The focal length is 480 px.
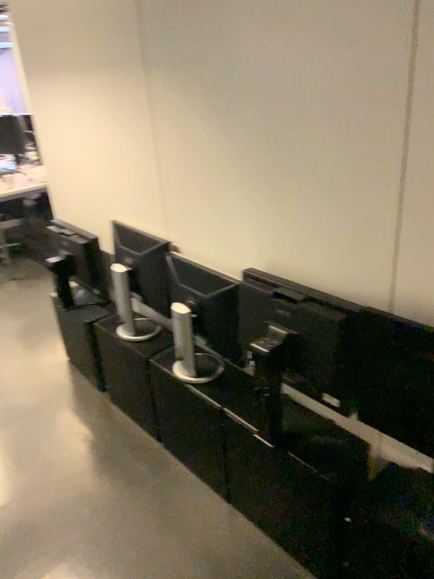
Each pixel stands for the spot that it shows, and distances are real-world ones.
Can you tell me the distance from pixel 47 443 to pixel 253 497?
106 cm

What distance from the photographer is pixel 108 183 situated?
7.23ft

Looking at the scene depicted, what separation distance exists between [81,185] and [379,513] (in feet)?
6.38

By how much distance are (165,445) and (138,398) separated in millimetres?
246

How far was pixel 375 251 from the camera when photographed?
1.25 m

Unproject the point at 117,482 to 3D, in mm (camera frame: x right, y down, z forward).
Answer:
(-410, 827, 2006)

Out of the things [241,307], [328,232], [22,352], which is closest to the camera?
[328,232]

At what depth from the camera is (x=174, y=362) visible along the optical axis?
191 cm

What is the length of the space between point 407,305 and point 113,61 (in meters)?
1.42

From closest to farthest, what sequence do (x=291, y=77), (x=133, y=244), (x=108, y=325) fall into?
1. (x=291, y=77)
2. (x=133, y=244)
3. (x=108, y=325)

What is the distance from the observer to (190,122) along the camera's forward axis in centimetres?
164

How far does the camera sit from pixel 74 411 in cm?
244

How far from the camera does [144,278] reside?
2.03m

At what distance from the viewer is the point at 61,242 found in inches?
113

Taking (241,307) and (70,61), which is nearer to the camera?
(241,307)

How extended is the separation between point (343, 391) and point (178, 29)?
1.22 metres

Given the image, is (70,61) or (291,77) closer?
(291,77)

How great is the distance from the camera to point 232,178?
5.14 ft

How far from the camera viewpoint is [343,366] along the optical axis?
1.34 meters

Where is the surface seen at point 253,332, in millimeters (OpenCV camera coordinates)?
(118, 156, 1522)

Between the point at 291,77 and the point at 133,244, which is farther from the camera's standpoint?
the point at 133,244

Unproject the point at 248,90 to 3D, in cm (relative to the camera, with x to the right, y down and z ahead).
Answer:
(9, -56, 139)

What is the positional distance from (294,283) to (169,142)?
0.71 m
